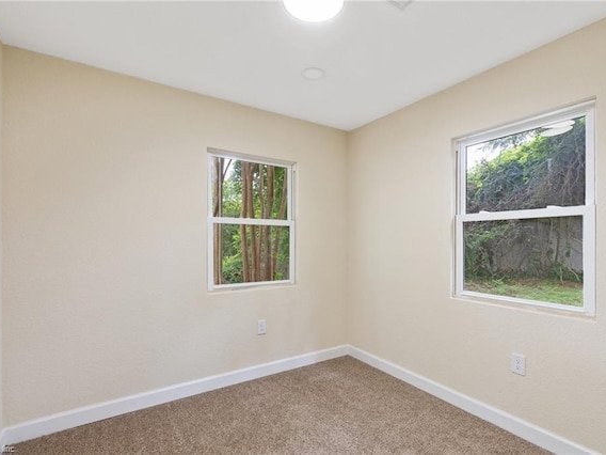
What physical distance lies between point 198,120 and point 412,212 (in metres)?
1.90

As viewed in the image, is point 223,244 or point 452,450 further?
point 223,244

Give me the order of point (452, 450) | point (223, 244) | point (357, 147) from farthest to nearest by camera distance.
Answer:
point (357, 147) > point (223, 244) > point (452, 450)

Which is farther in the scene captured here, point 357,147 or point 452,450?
point 357,147

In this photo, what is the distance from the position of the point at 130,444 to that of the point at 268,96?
2.56m

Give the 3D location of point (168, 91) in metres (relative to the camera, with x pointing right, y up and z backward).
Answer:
(-1.02, 1.03, -2.58)

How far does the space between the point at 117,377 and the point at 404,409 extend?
2.02m

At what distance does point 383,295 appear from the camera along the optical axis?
309cm

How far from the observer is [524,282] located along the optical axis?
7.01ft

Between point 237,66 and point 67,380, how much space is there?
232 centimetres

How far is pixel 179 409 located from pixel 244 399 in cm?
46

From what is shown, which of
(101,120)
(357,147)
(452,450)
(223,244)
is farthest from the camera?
(357,147)

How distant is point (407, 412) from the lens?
7.59 feet

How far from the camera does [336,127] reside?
3460mm

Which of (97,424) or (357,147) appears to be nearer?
(97,424)

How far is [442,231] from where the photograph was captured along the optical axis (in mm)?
2548

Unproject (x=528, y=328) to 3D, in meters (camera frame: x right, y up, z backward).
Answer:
(1.39, -0.62, -2.00)

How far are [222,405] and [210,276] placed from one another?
97 centimetres

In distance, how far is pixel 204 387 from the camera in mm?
2678

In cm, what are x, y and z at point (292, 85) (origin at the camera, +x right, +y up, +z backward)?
(-7, 107, -254)

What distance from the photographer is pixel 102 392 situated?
2.32m

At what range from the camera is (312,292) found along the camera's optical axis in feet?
10.8

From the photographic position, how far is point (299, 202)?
325 cm
